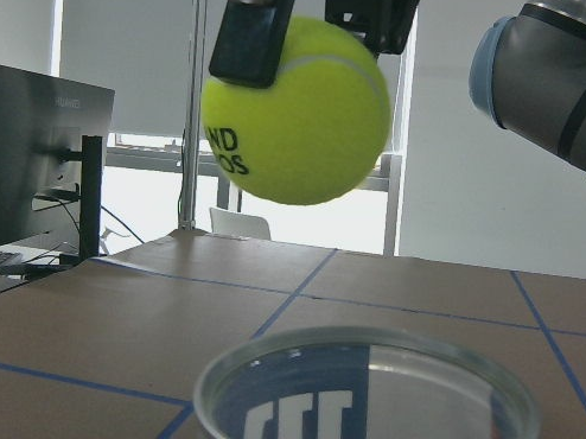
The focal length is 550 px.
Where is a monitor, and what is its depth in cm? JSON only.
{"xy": [39, 127], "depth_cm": 105.5}
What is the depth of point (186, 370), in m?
0.613
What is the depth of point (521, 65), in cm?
44.7
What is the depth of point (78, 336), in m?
0.681
